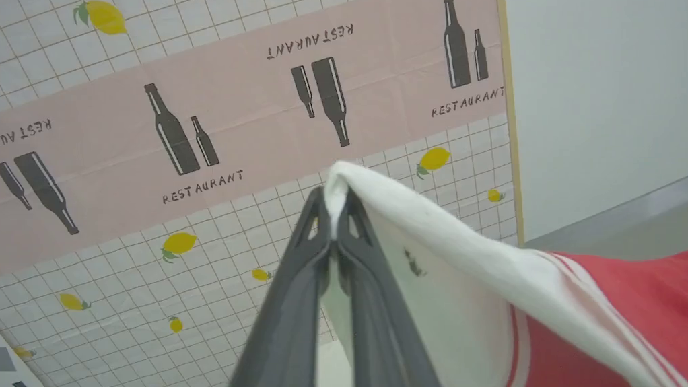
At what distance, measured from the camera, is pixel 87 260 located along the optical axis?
668mm

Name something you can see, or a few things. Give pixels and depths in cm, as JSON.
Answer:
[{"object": "wall panel", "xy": [193, 112], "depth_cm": 60.3}]

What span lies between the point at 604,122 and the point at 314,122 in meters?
0.972

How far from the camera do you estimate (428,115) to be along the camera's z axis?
0.716 metres

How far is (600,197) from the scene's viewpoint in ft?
3.868

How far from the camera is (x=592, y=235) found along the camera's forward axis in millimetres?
1217

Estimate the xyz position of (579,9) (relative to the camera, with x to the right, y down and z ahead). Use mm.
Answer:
(650, -508, 899)

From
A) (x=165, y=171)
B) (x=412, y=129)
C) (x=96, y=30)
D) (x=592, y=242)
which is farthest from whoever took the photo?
(x=592, y=242)

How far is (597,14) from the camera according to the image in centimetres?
91.7

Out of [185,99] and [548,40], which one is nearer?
[185,99]

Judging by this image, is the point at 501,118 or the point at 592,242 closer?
the point at 501,118

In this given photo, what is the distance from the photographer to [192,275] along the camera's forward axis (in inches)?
29.01

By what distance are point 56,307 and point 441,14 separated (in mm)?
1046

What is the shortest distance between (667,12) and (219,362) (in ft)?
5.352

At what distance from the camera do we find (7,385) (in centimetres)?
73.9

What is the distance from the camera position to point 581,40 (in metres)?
0.936

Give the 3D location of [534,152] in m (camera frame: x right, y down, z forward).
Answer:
(0.586, -0.129, 1.045)

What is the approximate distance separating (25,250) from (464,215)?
0.987 meters
